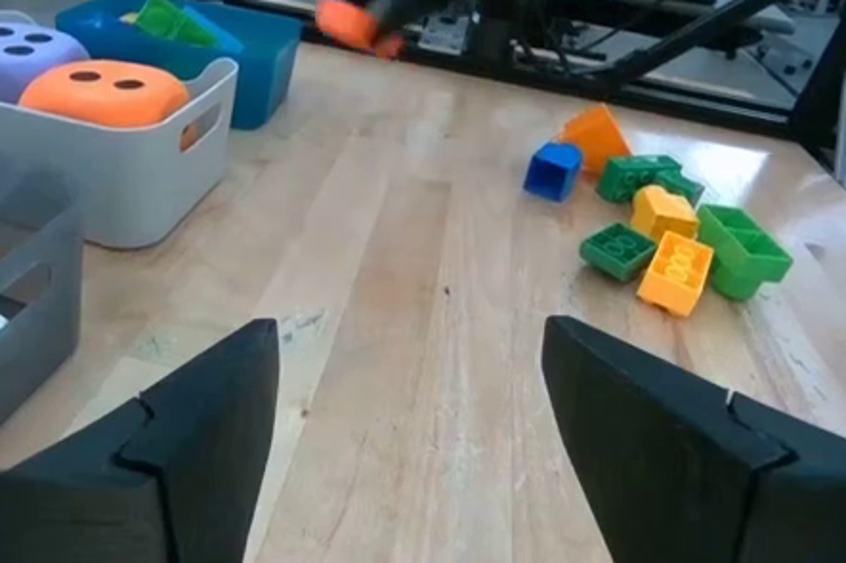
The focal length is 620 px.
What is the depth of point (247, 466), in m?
0.085
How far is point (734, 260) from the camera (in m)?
0.396
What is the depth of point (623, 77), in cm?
70.1
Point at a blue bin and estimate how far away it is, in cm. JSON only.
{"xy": [113, 41], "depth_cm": 49.6}
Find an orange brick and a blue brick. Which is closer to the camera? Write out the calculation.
Orange brick: pixel (675, 281), depth ≈ 38.2 cm
Blue brick: pixel (556, 165), depth ≈ 48.5 cm
Depths: 38.2 < 48.5
Closer to the camera: orange brick
